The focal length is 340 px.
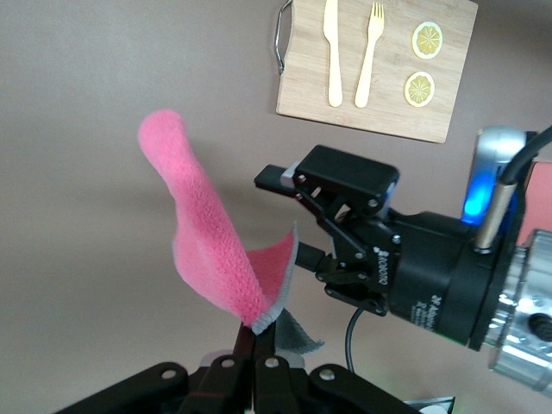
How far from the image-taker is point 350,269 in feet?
0.912

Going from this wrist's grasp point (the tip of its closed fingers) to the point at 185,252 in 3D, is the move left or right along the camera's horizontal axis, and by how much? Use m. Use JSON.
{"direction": "left", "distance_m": 0.035}

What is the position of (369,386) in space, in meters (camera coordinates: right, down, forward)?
(0.028, 0.055, 0.104)

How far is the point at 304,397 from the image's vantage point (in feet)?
0.349

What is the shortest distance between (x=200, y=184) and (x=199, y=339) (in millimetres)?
507

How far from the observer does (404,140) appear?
2.073 ft

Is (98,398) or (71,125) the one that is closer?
(98,398)

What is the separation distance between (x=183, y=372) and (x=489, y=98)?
0.770 m

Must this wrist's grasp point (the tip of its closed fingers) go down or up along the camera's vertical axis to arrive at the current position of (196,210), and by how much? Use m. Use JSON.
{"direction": "up", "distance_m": 0.063}

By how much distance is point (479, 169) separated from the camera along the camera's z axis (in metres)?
0.225

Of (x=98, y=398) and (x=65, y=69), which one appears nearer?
(x=98, y=398)

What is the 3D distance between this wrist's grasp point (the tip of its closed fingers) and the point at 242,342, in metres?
0.031

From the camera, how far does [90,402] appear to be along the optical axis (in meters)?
0.095

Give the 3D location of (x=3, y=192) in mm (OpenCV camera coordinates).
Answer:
(-377, -25, 455)

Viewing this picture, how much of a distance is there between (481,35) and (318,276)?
60.8 centimetres

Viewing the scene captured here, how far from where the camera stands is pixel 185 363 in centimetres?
60.6

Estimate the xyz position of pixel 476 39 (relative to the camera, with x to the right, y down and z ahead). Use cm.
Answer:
(37.2, -32.3, 62.3)

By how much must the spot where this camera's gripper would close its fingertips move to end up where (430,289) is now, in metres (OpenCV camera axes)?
(0.117, -0.007, 0.069)

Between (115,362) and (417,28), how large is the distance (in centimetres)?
77.9

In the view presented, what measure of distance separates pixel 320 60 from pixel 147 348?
56.5cm

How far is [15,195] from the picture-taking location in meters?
0.460

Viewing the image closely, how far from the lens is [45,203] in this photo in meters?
0.473

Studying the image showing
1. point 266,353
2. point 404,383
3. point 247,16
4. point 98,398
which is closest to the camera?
point 98,398

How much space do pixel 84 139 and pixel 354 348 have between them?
25.46 inches

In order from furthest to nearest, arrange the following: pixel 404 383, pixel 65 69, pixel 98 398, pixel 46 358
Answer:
pixel 404 383, pixel 46 358, pixel 65 69, pixel 98 398

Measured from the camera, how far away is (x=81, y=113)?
1.505 ft

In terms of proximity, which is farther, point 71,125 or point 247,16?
point 247,16
